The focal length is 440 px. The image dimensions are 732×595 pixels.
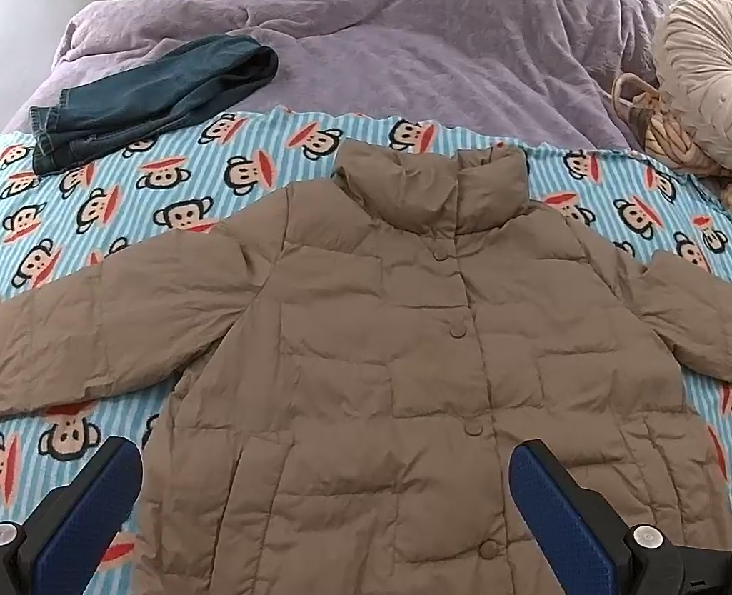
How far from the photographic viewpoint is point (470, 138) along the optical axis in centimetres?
63.9

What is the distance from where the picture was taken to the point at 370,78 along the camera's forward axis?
0.732m

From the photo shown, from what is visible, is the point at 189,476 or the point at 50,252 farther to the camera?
the point at 50,252

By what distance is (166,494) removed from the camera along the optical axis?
0.973ft

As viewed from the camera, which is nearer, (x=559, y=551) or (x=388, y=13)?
(x=559, y=551)

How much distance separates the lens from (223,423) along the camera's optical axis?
34.7 cm

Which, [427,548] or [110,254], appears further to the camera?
[110,254]

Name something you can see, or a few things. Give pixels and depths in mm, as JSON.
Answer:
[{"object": "flat tan jacket", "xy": [376, 398], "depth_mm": 369}]

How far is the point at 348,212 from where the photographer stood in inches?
18.89

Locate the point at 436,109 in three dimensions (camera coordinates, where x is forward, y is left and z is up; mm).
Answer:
(684, -123, 313)

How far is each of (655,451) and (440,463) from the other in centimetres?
22.8

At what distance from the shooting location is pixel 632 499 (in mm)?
312

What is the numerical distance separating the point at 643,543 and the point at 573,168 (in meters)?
0.679

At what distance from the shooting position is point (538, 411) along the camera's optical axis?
0.369 meters

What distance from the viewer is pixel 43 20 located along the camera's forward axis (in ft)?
4.345

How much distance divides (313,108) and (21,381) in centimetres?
57.5

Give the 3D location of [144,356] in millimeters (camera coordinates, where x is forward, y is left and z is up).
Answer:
(377, 209, -56)

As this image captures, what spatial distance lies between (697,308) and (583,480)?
0.299m
